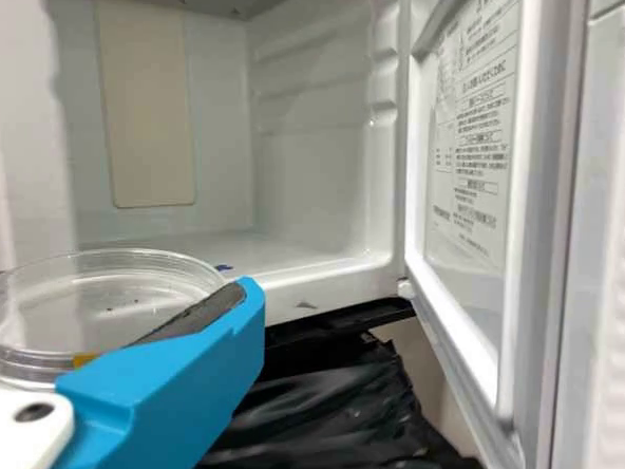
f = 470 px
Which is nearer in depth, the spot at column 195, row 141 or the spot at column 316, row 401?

spot at column 316, row 401

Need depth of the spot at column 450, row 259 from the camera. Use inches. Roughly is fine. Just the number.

13

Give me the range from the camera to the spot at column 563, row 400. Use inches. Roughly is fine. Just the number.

6

